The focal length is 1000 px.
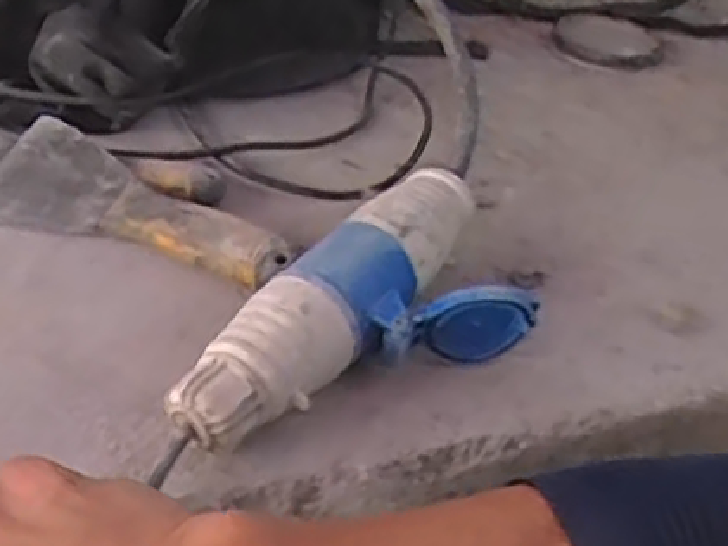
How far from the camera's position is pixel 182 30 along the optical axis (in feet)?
1.940

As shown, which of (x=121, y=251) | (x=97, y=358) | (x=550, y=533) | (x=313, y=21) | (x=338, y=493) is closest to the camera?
(x=550, y=533)

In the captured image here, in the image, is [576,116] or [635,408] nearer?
[635,408]

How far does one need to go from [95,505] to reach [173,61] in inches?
14.92

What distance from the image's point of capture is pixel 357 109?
66.7cm

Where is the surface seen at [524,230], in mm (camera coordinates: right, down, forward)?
(91, -24, 562)

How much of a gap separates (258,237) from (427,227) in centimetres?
8.6

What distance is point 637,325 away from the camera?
49.3 centimetres

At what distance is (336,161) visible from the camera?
599mm

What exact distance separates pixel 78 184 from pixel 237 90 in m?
0.167

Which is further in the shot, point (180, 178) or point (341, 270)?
point (180, 178)

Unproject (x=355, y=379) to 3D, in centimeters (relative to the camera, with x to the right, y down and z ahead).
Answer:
(-0.4, 4.7, 43.6)

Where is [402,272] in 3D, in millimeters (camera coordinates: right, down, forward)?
(17, 0, 443)

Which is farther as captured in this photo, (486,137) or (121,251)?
(486,137)

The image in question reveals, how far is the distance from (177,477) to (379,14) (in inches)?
17.16

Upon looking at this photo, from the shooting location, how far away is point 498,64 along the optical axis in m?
0.771

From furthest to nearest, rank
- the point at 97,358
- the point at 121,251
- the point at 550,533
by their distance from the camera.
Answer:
the point at 121,251 → the point at 97,358 → the point at 550,533

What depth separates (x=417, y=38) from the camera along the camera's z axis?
748mm

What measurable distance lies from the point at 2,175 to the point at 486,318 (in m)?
0.276

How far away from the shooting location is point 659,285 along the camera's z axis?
528mm

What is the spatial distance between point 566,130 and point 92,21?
0.322 m

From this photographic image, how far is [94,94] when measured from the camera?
23.24 inches

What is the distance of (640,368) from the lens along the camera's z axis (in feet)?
1.533
